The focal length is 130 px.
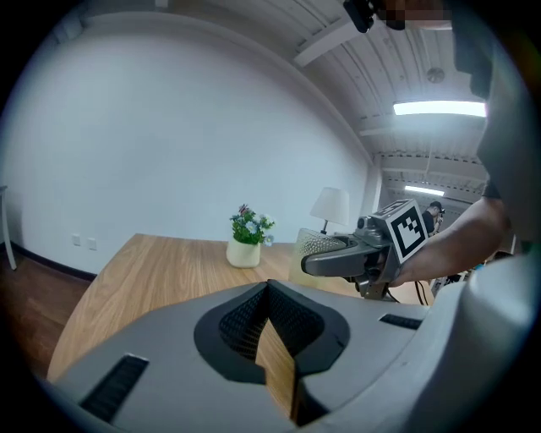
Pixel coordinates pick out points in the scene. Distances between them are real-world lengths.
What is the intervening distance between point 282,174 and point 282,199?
244 millimetres

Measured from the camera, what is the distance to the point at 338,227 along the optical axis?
6.400 feet

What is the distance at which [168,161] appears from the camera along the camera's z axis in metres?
0.729

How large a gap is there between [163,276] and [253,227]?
25.4 cm

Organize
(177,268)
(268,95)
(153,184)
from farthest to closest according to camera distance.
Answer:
(268,95) > (153,184) > (177,268)

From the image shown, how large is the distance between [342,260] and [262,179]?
105.4 cm

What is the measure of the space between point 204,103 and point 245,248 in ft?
3.656

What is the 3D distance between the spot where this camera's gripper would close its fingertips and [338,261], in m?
0.084

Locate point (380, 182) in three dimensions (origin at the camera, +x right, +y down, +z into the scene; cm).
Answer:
(257.0, -69.1, 235.3)

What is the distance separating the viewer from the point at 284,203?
1292 mm

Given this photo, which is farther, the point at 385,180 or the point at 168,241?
the point at 385,180

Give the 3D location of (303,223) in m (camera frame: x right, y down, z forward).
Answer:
(0.402, 0.138, 1.492)

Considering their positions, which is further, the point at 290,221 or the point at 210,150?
the point at 290,221

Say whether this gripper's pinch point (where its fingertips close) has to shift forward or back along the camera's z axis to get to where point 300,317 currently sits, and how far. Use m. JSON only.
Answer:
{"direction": "back", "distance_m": 0.047}

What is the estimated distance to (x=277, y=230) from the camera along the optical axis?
4.333 feet

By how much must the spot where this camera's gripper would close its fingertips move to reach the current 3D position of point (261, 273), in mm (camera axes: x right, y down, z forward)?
(-32, 138, 263)

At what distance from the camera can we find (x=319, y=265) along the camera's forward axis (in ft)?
0.483

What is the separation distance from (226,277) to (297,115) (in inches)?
59.88

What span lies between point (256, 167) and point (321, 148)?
35.95 inches

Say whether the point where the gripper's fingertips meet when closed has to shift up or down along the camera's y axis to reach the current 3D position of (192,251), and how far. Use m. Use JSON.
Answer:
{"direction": "down", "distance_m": 0.079}

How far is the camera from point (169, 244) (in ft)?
1.210

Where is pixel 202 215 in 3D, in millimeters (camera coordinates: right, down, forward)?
(-522, 24, 927)

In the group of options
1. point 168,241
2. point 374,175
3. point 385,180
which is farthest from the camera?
point 385,180

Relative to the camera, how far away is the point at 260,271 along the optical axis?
0.385 meters

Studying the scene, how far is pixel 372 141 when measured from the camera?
6.508 feet

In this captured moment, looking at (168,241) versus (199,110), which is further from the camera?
(199,110)

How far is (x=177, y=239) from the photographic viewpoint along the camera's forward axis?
0.416 metres
